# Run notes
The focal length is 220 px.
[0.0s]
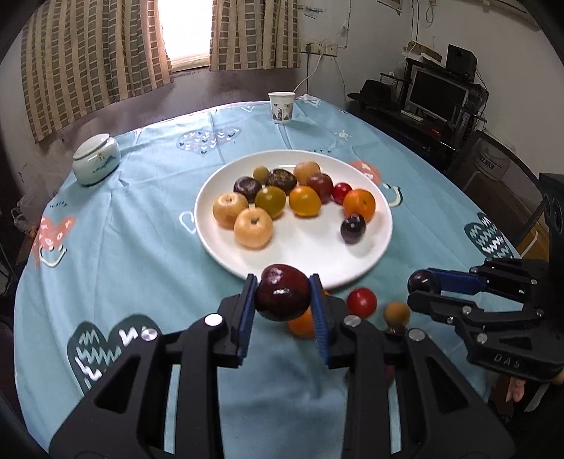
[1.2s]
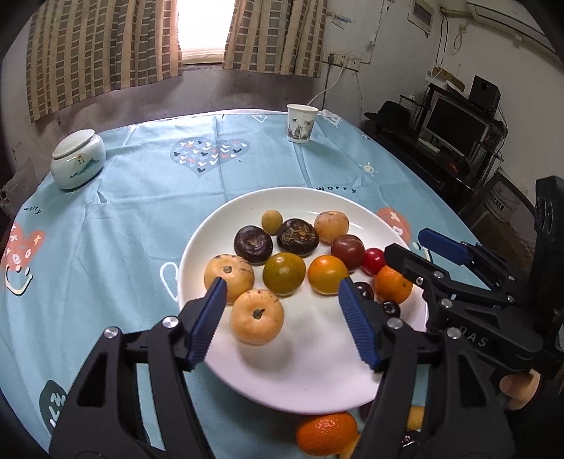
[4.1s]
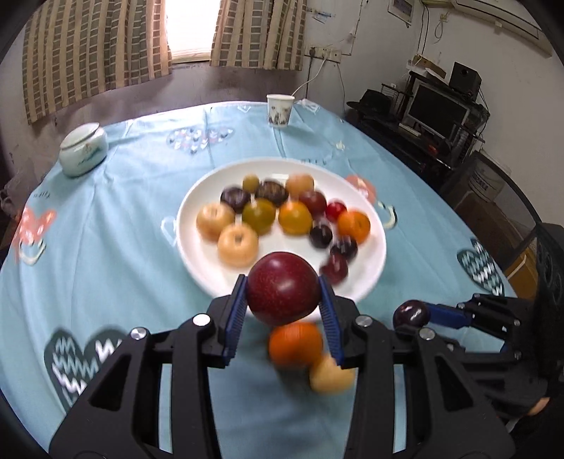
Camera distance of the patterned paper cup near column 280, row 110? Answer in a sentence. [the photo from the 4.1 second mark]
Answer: Looking through the camera, the patterned paper cup near column 280, row 110 is about 0.490 m away.
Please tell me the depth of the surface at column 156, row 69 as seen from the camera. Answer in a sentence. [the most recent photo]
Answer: The surface at column 156, row 69 has a depth from the camera of 0.667 m.
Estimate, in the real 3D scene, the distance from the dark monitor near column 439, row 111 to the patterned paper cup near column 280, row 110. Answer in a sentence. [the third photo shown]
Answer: From the dark monitor near column 439, row 111 to the patterned paper cup near column 280, row 110 it is 1.240 m.
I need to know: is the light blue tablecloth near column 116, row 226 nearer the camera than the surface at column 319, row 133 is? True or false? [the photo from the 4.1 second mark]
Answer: True.
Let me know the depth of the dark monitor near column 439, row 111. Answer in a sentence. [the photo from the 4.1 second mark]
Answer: Relative to the camera, the dark monitor near column 439, row 111 sits at a depth of 0.995 m.
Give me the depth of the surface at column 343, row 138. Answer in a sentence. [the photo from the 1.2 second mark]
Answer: The z-distance from the camera to the surface at column 343, row 138 is 0.523 m.
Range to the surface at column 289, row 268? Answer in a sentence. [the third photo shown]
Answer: The distance between the lens and the surface at column 289, row 268 is 0.104 m.
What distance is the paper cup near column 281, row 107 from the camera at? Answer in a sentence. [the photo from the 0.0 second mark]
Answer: From the lens, the paper cup near column 281, row 107 is about 0.509 m away.
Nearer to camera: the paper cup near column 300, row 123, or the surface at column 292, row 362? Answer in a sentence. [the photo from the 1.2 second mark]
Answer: Looking at the paper cup near column 300, row 123 and the surface at column 292, row 362, the camera sits closer to the surface at column 292, row 362.
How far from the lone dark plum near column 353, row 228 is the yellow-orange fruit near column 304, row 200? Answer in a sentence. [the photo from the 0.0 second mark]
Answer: As the crow flies, the yellow-orange fruit near column 304, row 200 to the lone dark plum near column 353, row 228 is 0.071 m.
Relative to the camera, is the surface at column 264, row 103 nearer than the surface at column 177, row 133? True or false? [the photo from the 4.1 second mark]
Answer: False.
